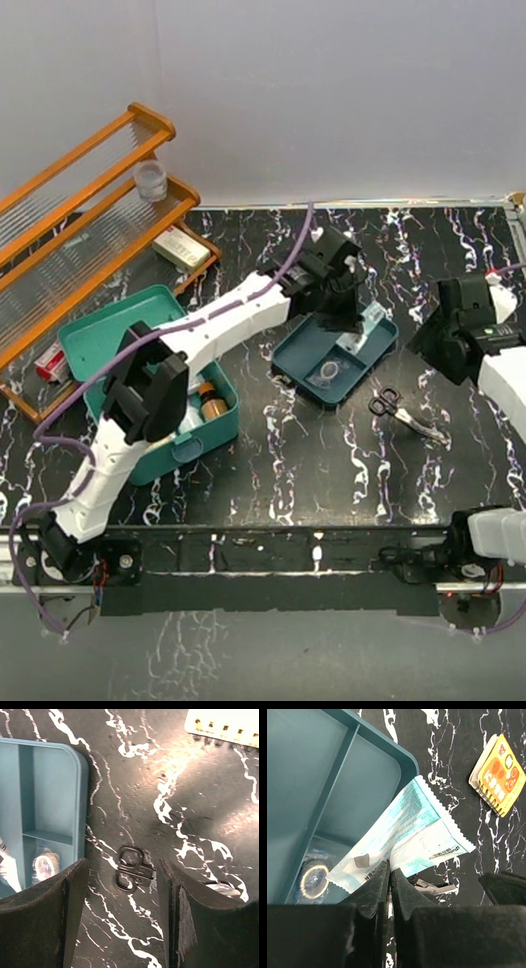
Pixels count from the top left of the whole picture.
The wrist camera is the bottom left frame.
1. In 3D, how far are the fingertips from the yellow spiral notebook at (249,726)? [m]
0.156
